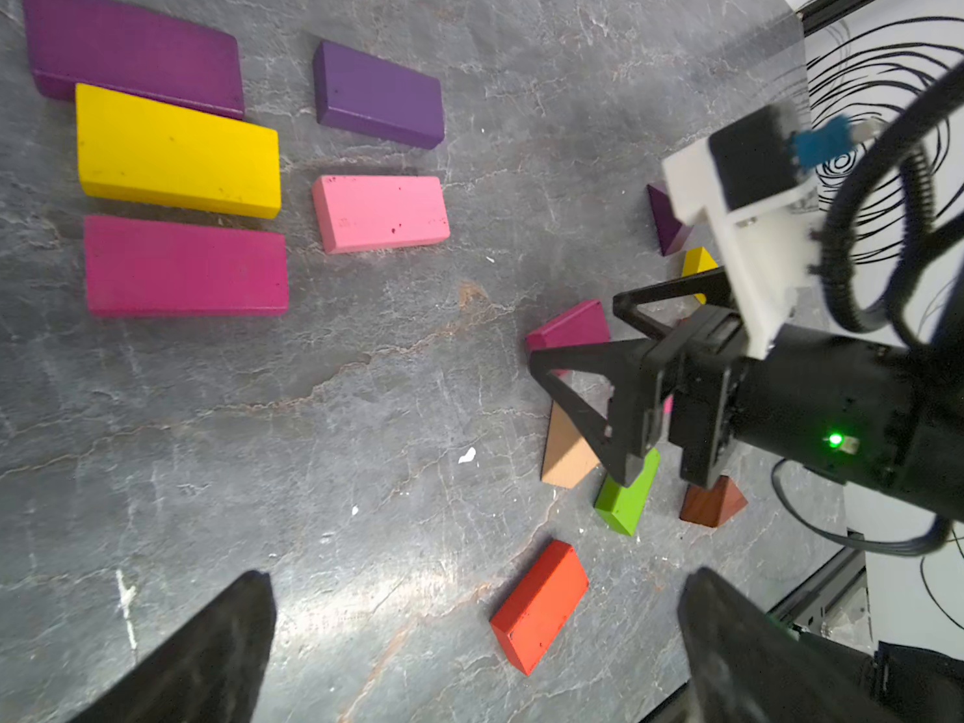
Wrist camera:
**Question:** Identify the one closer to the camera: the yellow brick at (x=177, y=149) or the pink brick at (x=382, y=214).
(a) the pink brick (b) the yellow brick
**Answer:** b

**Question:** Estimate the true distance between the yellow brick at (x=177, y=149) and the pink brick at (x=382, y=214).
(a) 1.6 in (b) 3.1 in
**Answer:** b

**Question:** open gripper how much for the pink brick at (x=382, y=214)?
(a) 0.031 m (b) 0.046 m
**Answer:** a

